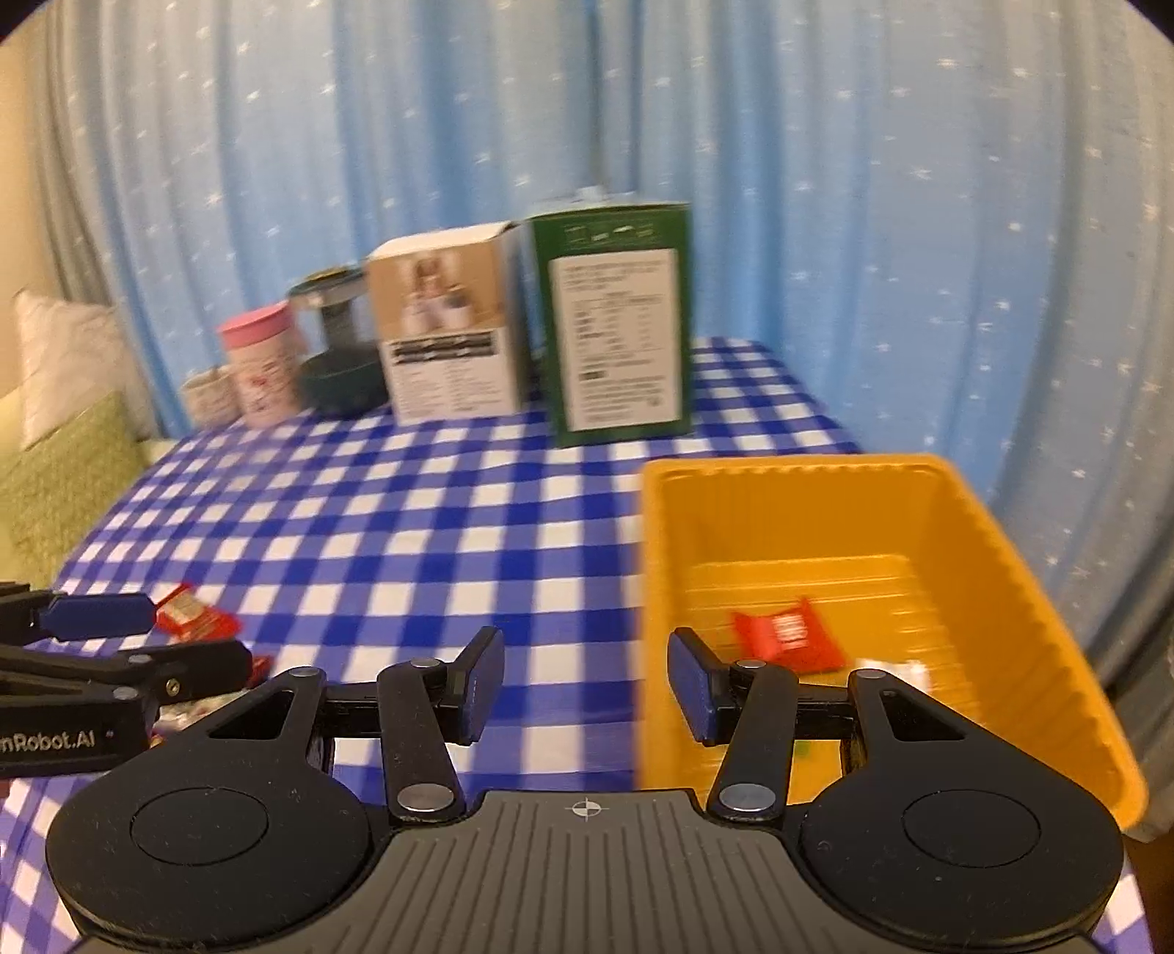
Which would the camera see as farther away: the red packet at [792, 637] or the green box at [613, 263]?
the green box
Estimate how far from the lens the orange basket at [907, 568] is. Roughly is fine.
32 cm
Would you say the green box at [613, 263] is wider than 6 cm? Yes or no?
yes
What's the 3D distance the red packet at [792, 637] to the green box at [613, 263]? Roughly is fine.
29 cm
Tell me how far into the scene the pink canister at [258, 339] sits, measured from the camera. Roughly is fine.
55 cm
